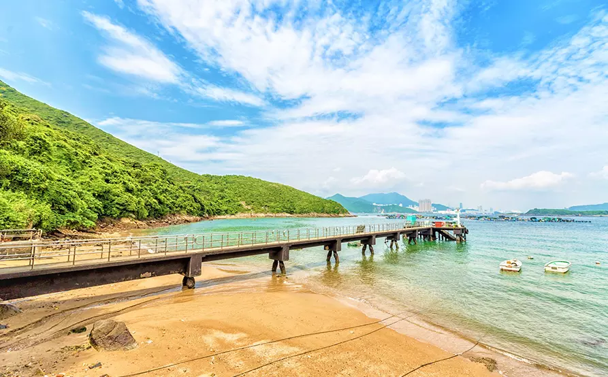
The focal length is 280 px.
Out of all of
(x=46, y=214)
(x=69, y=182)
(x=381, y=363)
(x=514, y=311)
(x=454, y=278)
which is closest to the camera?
(x=381, y=363)

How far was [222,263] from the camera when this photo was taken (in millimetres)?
27078

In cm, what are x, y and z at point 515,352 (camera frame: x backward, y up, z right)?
(-1031, -607, 779)

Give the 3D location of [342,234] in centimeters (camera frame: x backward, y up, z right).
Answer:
(-2944, -484, 402)

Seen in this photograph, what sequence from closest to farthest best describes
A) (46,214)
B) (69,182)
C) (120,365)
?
(120,365)
(46,214)
(69,182)

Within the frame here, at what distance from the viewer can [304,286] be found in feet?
59.9

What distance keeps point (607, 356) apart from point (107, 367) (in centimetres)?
1681

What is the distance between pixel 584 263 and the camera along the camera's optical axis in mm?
30812

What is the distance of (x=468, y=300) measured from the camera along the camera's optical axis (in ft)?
54.2

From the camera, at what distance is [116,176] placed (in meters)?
63.1

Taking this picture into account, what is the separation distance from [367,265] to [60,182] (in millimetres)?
36514

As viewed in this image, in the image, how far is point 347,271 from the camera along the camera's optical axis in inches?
932

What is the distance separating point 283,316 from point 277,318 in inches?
15.6

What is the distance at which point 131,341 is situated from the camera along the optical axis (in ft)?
26.2

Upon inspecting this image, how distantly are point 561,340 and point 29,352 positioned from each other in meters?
18.7

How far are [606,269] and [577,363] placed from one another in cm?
2690

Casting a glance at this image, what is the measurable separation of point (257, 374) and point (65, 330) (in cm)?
704

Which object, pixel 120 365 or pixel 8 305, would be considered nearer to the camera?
pixel 120 365

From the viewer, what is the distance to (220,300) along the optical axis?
13.9m

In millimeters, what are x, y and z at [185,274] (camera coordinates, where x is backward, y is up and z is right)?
(-15688, -4835, -6651)

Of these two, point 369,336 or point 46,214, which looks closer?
point 369,336

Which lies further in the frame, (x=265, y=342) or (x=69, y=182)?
(x=69, y=182)

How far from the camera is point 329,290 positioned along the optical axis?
17.5 meters
